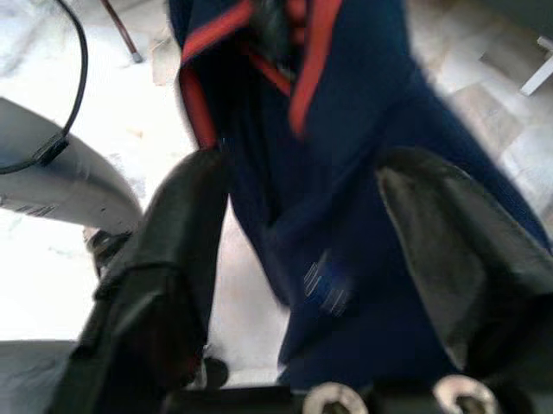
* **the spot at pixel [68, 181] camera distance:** 33.3 centimeters
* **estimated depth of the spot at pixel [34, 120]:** 30.6 centimeters
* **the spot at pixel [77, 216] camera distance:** 37.9 centimeters
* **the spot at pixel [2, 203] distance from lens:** 31.4 centimeters
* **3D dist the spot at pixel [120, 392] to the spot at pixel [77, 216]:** 37.1 centimeters
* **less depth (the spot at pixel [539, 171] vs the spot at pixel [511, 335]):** the spot at pixel [511, 335]
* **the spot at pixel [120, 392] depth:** 6.0 centimeters
